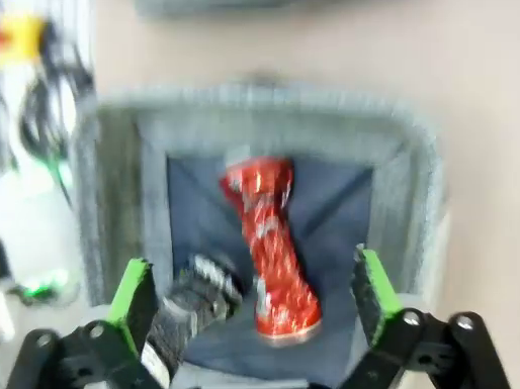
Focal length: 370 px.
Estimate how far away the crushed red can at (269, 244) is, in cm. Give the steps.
Real size: about 13.3 cm
Endpoints: (253, 158), (289, 343)
Size in the image = sqrt((289 - 253)^2 + (343 - 158)^2) = 188 px
Distance = focal length * real size / size in the image = 370 * 13.3 / 188 = 26.2 cm
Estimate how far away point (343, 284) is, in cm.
26.6
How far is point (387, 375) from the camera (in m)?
0.080
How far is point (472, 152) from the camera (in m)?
0.226
